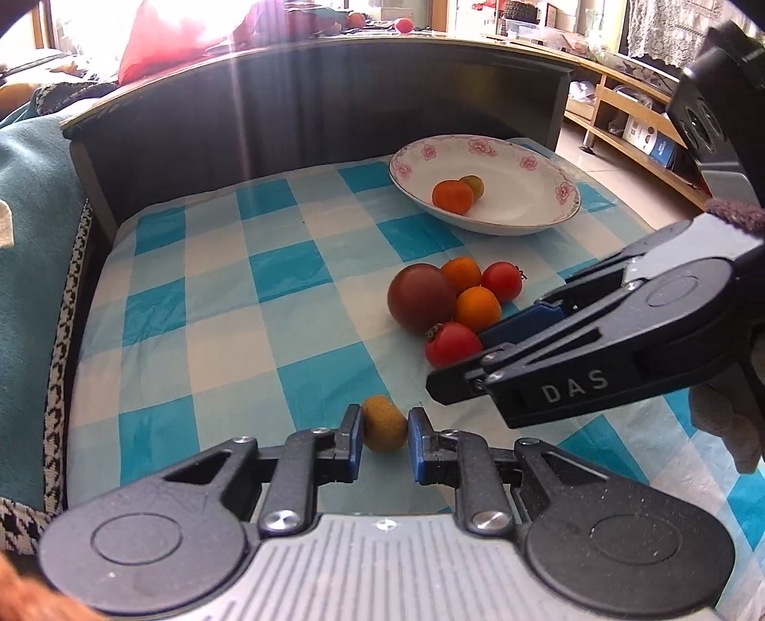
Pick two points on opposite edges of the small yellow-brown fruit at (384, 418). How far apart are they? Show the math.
Physical size ≈ 2.5 cm
Edges: (383, 395), (386, 452)
Size in pixels = √((386 − 383)² + (452 − 395)²) = 57 px
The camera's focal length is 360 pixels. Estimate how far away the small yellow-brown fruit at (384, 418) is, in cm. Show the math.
Depth = focal length × physical size ÷ size in pixels = 360 × 2.5 ÷ 57 = 15.8 cm
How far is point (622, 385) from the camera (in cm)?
8.1
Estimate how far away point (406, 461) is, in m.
0.173
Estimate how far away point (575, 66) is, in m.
0.353
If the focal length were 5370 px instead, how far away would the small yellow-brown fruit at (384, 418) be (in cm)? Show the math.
Depth = focal length × physical size ÷ size in pixels = 5370 × 2.5 ÷ 57 = 235.5 cm
